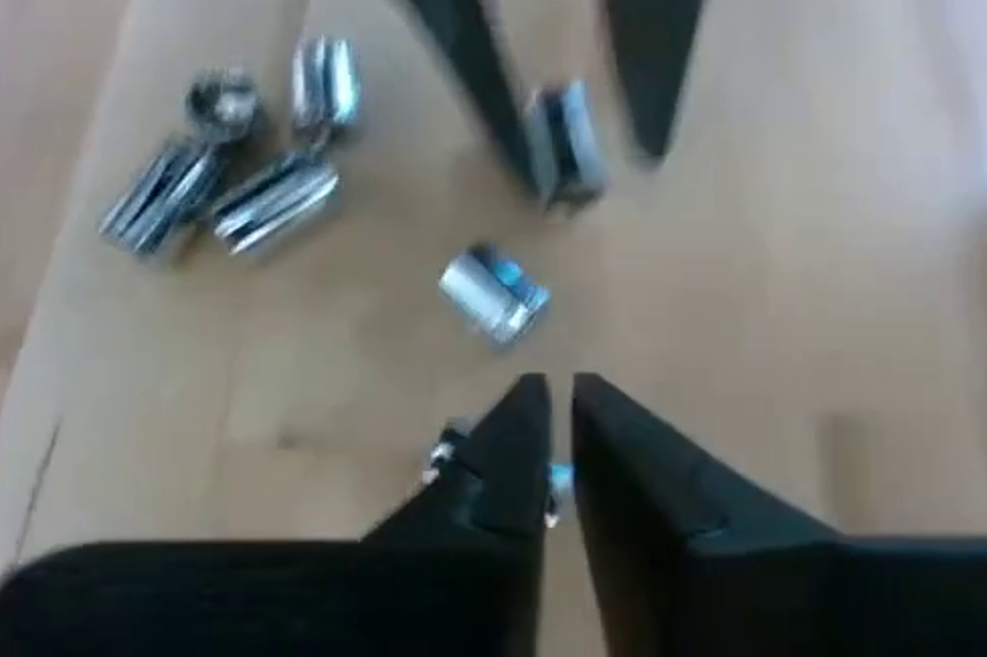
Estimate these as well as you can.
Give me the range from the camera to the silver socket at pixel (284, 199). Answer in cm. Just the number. 14.1
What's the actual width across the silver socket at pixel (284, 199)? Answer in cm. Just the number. 1.6
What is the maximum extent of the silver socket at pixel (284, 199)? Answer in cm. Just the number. 2.9
